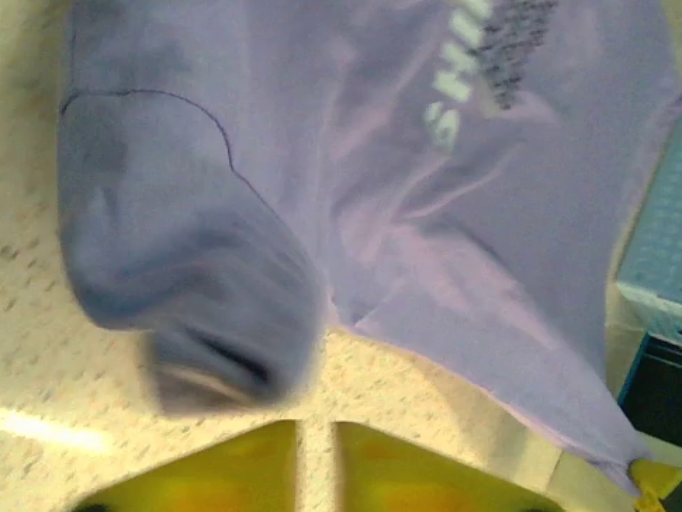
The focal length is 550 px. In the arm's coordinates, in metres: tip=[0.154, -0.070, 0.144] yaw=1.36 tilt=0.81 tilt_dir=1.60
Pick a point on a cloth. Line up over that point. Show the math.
Cloth: pixel (390, 123)
Spot straight below the gripper: (35, 269)
Error right in the picture ≈ 0.181 m
Error up in the picture ≈ 0.039 m
Picture right, in the arm's axes = (cos(yaw), sin(yaw)) = (cos(1.36), sin(1.36)) = (0.209, 0.978)
Picture up, in the arm's axes = (-sin(yaw), cos(yaw)) = (-0.978, 0.209)
Move = error right * picture right + error up * picture up = 0.181 * (0.209, 0.978) + 0.039 * (-0.978, 0.209) = (0.000, 0.185) m
Goal = tip + move = (0.154, -0.070) + (0.000, 0.185) = (0.154, 0.115) m
Distance to move = sqrt(0.000^2 + 0.185^2) = 0.185 m
Lined up before the move (within 0.02 m)? 0.185 >= 0.02, so no
